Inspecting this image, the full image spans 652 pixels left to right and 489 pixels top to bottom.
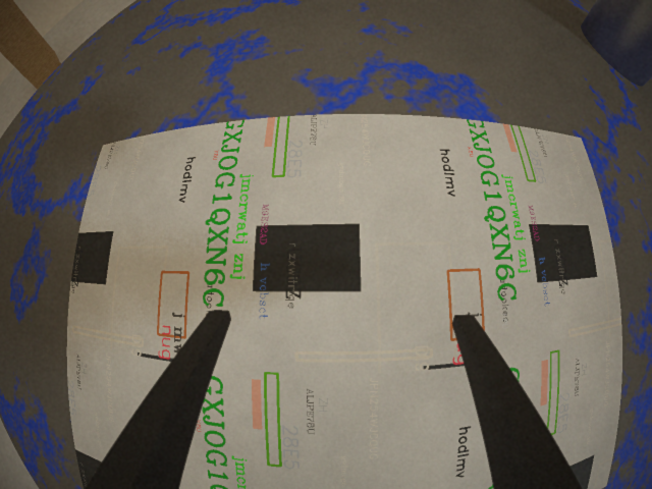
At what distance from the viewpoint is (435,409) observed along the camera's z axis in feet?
0.333

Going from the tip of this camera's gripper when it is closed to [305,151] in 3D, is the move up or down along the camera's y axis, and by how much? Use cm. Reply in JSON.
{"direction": "up", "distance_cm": 6.5}

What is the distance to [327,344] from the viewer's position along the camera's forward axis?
0.111m

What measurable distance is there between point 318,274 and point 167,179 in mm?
90

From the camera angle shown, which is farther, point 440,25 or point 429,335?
point 440,25

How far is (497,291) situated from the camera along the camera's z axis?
0.368ft

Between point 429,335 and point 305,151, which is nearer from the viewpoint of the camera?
point 429,335

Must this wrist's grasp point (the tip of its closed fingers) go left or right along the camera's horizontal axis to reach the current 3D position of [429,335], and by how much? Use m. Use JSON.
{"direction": "right", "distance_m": 0.036}

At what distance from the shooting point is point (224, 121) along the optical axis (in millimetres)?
143

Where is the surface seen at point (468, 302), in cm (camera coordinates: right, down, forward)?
(5.8, 2.3, 11.2)

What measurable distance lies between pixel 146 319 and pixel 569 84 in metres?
0.295

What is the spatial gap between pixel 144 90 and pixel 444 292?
0.212 metres

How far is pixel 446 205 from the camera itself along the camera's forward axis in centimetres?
12.4

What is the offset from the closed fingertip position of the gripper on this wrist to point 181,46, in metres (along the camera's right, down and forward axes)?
(-0.109, -0.163, 0.082)

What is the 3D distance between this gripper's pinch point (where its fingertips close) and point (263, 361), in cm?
4.5

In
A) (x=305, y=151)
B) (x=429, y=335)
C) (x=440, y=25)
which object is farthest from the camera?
(x=440, y=25)

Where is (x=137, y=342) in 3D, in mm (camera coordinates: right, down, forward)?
(-87, 45, 115)

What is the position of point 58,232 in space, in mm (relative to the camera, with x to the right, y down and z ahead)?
(-163, -7, 134)

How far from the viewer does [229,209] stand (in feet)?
0.422

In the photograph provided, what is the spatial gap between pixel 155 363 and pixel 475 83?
0.220m

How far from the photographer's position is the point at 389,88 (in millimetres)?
143

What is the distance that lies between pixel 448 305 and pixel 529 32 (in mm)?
229

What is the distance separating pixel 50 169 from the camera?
0.149m

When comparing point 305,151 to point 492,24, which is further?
point 492,24

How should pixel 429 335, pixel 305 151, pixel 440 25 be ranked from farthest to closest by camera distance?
pixel 440 25
pixel 305 151
pixel 429 335

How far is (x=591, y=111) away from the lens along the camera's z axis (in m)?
0.137

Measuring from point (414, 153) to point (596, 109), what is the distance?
160 mm
